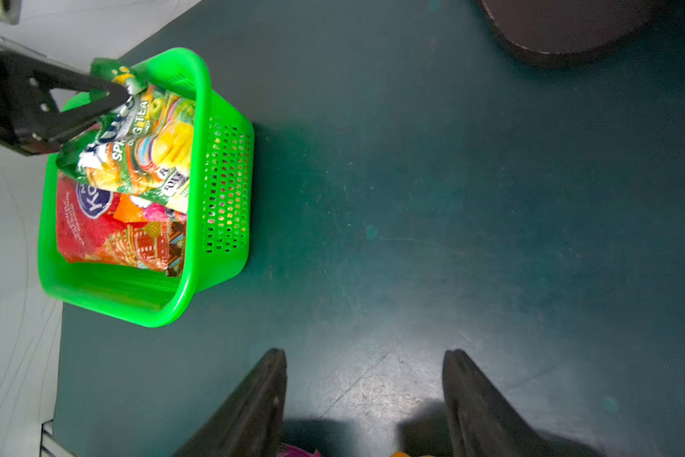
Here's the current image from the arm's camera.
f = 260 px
My fingers reach the small green-yellow glossy candy bag at pixel (x=153, y=149) once I move 211 millimetres to the left, 25 millimetres up and 208 millimetres forward.
The separation between the fingertips and the bright green plastic basket at pixel (x=226, y=181) measures 261 millimetres.
In the gripper's forward direction, the gap from the tips to the big red bag at pixel (x=83, y=227) measures 246 millimetres.
The gripper's remaining advance to be level with the small orange bag at pixel (x=127, y=209) is 239 millimetres.
Taken left-right from the claw, the big red bag at pixel (x=83, y=227) is located 366 millimetres to the left.
Horizontally, the small orange bag at pixel (x=127, y=209) is offset from the gripper to the left.
